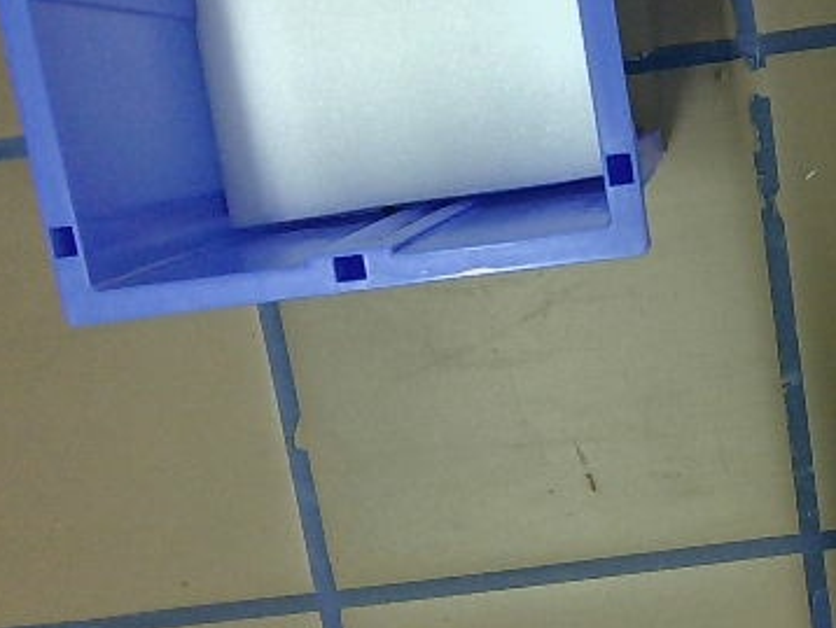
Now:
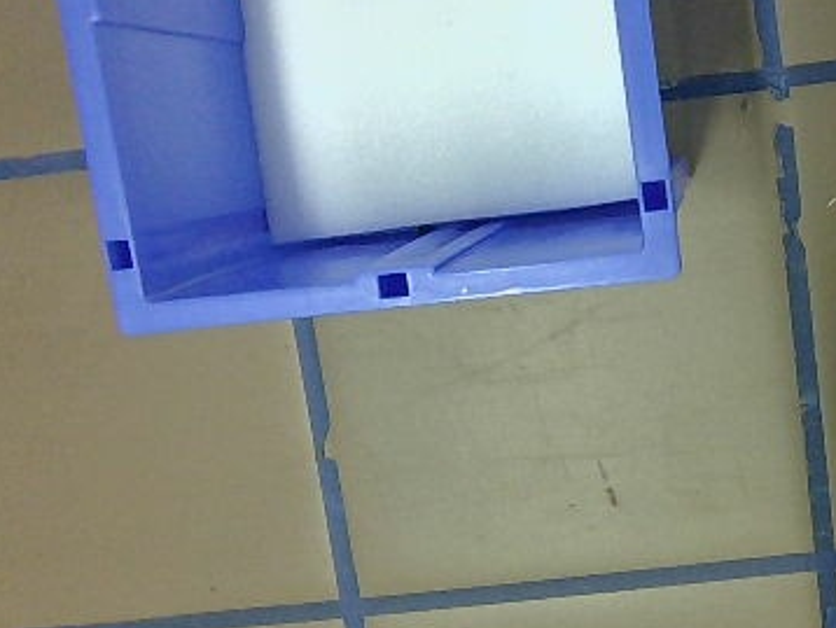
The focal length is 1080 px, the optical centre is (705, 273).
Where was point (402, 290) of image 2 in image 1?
[360, 273]
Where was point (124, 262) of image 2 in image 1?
[69, 249]
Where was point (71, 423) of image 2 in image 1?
[32, 417]
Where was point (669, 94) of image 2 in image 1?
[638, 65]
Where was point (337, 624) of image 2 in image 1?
[314, 617]
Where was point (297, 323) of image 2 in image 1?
[261, 309]
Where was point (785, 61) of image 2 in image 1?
[760, 29]
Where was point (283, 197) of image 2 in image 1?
[242, 179]
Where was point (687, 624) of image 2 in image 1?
[671, 610]
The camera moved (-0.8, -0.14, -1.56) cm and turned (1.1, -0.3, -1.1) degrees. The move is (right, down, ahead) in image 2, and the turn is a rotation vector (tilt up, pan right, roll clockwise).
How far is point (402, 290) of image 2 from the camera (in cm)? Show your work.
In image 1: (360, 273)
Lens distortion: small
With the camera's turn undone = (360, 273) rotated by (-1.1, 0.3, 1.1) degrees = (366, 287)
Shift in x = 366 − 402 = -36 px
Pixels from centre = 366 − 705 = -339 px
Depth = (focal length × move right − pixels from centre × move ahead) ÷ shift = (1080 × (-0.8) − (-339) × (-1.56)) ÷ (-36) = (-864 − 528.84) ÷ (-36) = -1392.84 ÷ (-36) = 38.7 cm
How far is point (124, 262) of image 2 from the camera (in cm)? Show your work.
In image 1: (69, 249)
Lens distortion: small
With the camera's turn undone = (69, 249) rotated by (-1.1, 0.3, 1.1) degrees = (77, 258)
Shift in x = 77 − 124 = -47 px
Pixels from centre = 77 − 705 = -628 px
Depth = (focal length × move right − pixels from centre × move ahead) ÷ shift = (1080 × (-0.8) − (-628) × (-1.56)) ÷ (-47) = (-864 − 979.68) ÷ (-47) = -1843.68 ÷ (-47) = 39.2 cm
